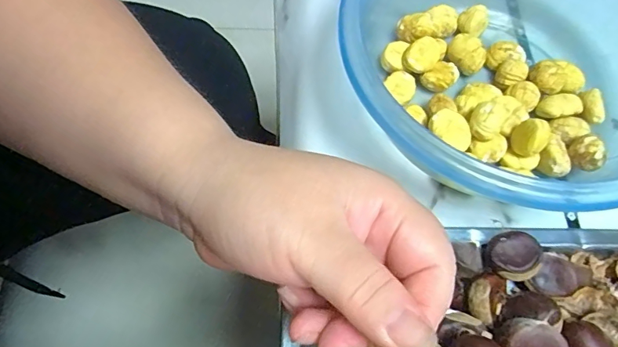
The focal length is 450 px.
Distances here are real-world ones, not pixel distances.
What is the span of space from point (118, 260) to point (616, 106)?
0.69 metres

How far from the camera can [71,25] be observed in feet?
0.75

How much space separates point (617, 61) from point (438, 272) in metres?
0.26

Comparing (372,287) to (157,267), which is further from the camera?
(157,267)

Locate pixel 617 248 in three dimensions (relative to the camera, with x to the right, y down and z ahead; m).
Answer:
(0.186, 0.045, 0.269)

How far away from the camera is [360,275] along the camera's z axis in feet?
0.52

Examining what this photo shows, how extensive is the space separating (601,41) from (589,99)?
0.204 feet

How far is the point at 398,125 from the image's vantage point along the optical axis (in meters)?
0.23

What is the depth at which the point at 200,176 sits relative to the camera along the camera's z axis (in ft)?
0.60

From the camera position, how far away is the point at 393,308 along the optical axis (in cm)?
15.7

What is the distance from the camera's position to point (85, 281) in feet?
2.31

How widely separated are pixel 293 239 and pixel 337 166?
40 mm

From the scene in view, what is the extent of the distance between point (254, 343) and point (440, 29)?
55.4cm

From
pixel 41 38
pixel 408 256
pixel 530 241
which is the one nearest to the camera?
pixel 408 256

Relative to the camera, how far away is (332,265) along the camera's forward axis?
0.16m

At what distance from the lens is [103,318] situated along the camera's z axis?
0.69 metres

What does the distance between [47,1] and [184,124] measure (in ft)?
0.36

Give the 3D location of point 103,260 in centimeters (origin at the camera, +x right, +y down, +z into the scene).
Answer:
(-32.9, 13.9, 71.7)

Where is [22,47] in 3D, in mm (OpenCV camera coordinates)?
(-141, -62, 219)

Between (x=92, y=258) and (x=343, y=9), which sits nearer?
(x=343, y=9)

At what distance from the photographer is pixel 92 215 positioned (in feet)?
1.31

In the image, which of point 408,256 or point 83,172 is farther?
point 83,172

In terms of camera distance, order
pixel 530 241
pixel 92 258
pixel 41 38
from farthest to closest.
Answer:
pixel 92 258, pixel 530 241, pixel 41 38
